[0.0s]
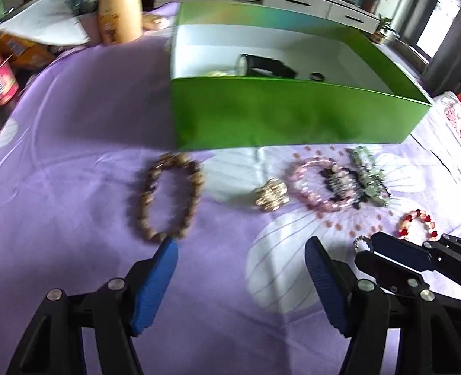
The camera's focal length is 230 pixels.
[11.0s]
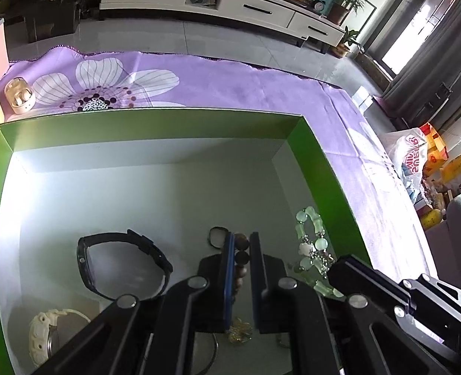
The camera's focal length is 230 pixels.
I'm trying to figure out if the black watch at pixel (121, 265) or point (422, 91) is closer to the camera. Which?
black watch at pixel (121, 265)
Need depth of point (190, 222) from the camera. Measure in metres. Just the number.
0.195
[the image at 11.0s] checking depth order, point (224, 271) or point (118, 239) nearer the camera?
point (224, 271)
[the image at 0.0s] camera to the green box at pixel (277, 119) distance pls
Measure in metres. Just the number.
0.172
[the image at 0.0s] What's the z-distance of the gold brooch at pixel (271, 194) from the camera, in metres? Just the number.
0.164
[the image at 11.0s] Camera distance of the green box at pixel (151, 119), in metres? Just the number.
0.159
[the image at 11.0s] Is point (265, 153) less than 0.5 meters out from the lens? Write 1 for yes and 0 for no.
1
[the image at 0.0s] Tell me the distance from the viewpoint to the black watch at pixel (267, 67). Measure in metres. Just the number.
0.260
